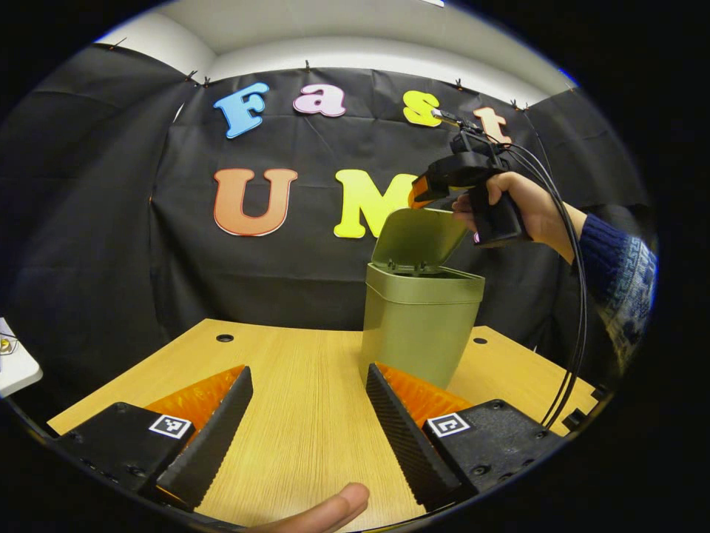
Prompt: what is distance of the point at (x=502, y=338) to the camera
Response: 0.687 m

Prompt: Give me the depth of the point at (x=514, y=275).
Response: 0.836 m

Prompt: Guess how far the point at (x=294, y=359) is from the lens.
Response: 0.495 m

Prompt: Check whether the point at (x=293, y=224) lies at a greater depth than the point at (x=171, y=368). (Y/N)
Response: Y

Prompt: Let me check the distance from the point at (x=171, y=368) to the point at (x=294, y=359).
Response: 0.284 m

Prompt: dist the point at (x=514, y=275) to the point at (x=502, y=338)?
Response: 0.319 m

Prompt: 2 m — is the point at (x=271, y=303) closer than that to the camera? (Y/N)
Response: Y

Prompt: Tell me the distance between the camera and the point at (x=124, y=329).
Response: 0.455 m

